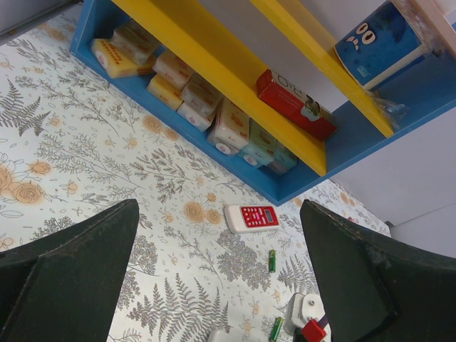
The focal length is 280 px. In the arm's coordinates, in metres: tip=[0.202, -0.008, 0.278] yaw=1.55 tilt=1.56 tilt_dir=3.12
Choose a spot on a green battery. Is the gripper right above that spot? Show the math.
Green battery: pixel (276, 331)
Spot straight below the gripper: (76, 305)
Gap right in the picture ~ 0.306 m
Gap up in the picture ~ 0.007 m (measured parallel to the ground, though from here the point appears below the landing spot)
Picture right, in the arm's axes = (cos(yaw), sin(yaw)) = (cos(1.55), sin(1.55)) = (0.021, 1.000)
Picture up, in the arm's axes = (-sin(yaw), cos(yaw)) = (-1.000, 0.021)
Move = gap right * picture right + gap up * picture up = 0.306 * (0.021, 1.000) + 0.007 * (-1.000, 0.021) = (-0.001, 0.306) m
Target = tip + move = (0.202, -0.008) + (-0.001, 0.306) = (0.201, 0.298) m
Distance to move = sqrt((-0.001)**2 + 0.306**2) = 0.306 m
Lined up (within 0.02 m)? 0.306 >= 0.02, so no
